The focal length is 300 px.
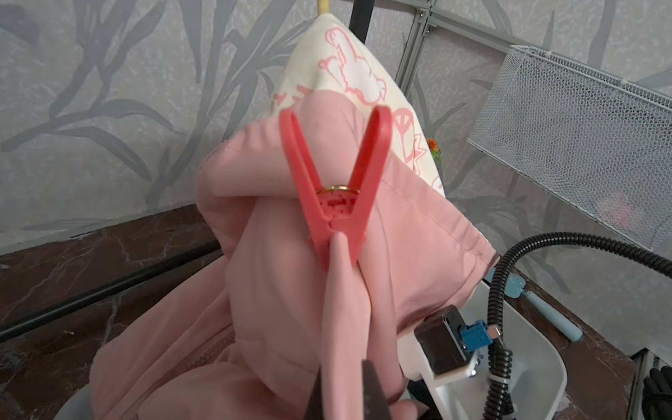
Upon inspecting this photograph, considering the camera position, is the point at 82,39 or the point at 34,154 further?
the point at 34,154

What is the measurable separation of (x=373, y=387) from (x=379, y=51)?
0.76 m

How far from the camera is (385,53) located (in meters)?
0.73

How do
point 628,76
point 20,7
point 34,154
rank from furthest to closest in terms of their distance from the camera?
1. point 628,76
2. point 34,154
3. point 20,7

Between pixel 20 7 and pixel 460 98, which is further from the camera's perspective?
pixel 460 98

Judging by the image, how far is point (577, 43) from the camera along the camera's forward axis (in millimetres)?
527

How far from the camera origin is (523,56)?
1.691 ft

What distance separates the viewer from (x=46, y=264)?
445 mm

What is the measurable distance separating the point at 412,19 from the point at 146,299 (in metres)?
0.76

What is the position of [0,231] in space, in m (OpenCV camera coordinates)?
(-0.469, 0.027, 0.459)

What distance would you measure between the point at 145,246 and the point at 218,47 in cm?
31.7

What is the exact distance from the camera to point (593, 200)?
0.49 m

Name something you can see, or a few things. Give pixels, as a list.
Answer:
- shoulder clothespin [337, 189]

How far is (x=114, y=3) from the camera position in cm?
39.6

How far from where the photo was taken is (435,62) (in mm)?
735

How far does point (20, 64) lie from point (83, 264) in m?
0.24

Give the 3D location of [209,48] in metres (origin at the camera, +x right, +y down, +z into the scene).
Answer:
(-0.198, -0.240, 0.493)

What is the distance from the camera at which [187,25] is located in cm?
45.7
